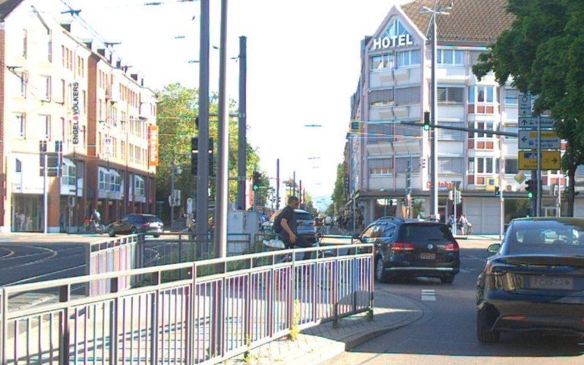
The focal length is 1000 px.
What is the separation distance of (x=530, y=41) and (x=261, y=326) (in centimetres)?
2361

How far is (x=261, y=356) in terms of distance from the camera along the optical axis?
32.1 ft

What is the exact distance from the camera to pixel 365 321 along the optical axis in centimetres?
1328

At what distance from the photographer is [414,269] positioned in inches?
847

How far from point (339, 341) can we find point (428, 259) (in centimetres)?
1082

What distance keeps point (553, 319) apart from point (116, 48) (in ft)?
60.7

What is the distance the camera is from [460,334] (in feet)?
40.2

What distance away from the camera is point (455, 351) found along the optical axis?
36.0 feet

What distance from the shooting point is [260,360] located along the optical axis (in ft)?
31.1

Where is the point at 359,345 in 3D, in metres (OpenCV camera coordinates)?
(0.75, 1.73, 11.14)

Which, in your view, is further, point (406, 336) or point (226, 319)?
point (406, 336)

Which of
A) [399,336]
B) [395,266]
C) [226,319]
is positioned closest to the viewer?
[226,319]

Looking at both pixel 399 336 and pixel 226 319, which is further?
pixel 399 336

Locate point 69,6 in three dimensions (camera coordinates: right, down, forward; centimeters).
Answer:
(-458, -347, 2159)

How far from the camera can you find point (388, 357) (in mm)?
10498

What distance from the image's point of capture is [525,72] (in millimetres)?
34197

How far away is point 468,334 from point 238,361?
3.94 m

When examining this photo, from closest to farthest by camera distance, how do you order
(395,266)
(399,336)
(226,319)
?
(226,319), (399,336), (395,266)

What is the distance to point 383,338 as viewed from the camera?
11849 mm

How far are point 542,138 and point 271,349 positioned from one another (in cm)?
3682

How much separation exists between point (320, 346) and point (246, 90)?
20.3 metres

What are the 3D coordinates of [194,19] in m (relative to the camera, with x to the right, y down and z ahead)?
(-2.33, -3.76, 24.86)

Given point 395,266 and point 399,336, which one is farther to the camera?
point 395,266
